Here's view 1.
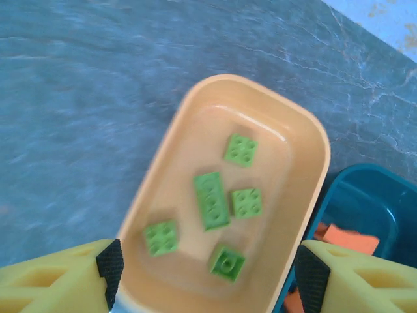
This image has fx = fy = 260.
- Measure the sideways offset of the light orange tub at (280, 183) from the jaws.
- Right: 0.089 metres.
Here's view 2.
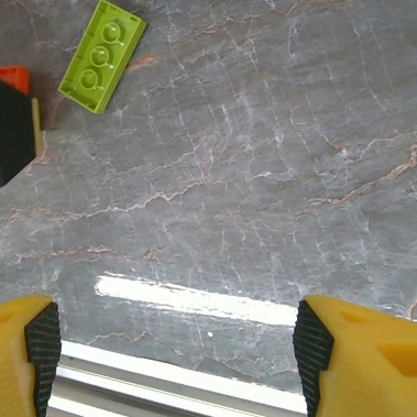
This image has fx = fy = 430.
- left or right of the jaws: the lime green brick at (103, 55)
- Left.
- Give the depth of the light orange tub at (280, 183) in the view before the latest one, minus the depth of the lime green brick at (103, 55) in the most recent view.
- 0.046 metres.
